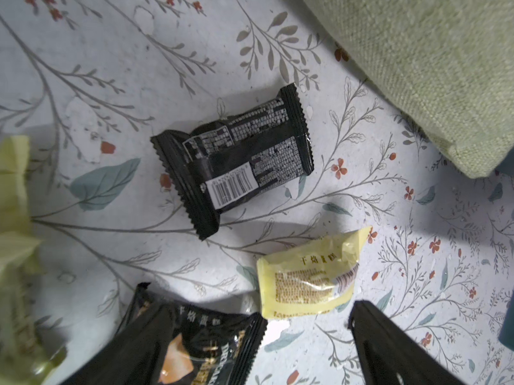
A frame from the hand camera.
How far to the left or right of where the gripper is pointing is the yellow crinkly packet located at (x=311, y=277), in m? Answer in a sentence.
The side offset from the fingertips to the yellow crinkly packet located at (x=311, y=277) works out to 0.025 m to the right.
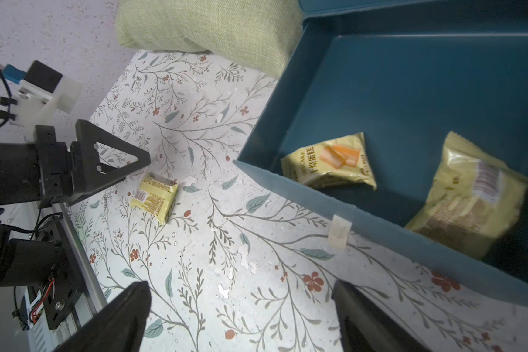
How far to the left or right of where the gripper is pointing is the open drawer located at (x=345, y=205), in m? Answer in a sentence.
The side offset from the fingertips to the open drawer located at (x=345, y=205) works out to 0.063 m to the right.
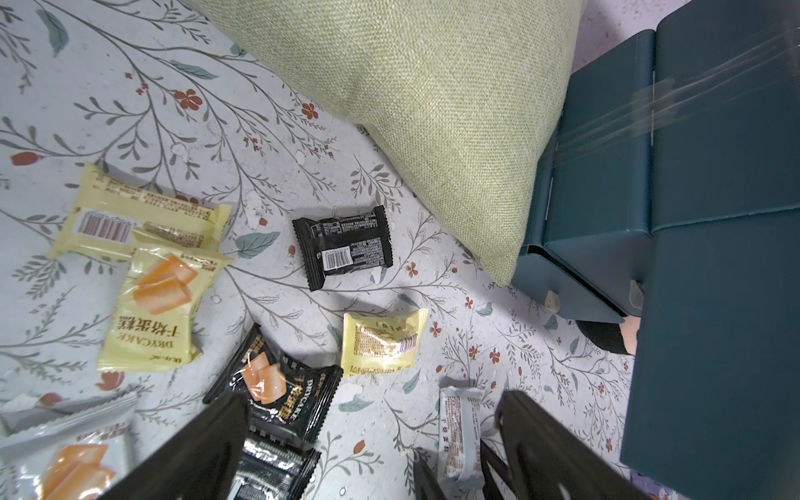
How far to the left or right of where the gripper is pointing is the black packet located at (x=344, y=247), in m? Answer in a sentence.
The side offset from the fingertips to the black packet located at (x=344, y=247) works out to 0.029 m to the left.
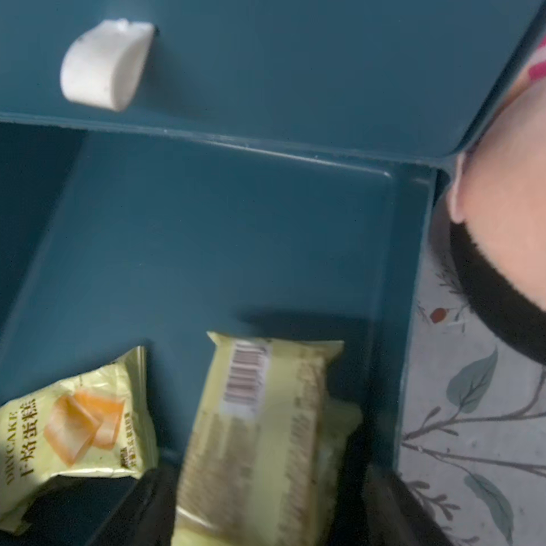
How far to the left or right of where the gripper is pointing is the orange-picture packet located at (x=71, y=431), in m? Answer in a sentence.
The side offset from the fingertips to the orange-picture packet located at (x=71, y=431) works out to 0.080 m to the left.
